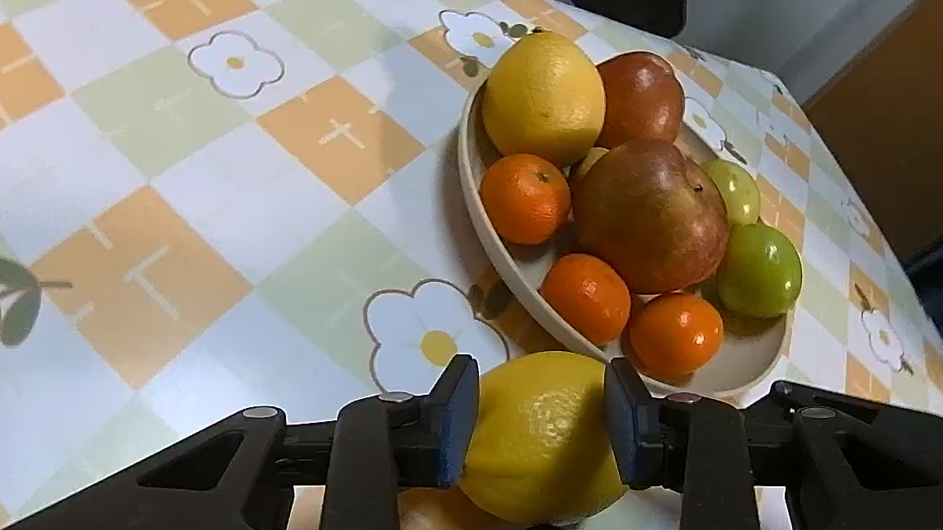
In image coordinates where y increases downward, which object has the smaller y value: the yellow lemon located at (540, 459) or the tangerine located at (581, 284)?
the tangerine

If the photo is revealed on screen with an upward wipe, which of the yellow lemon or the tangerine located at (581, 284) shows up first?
the yellow lemon

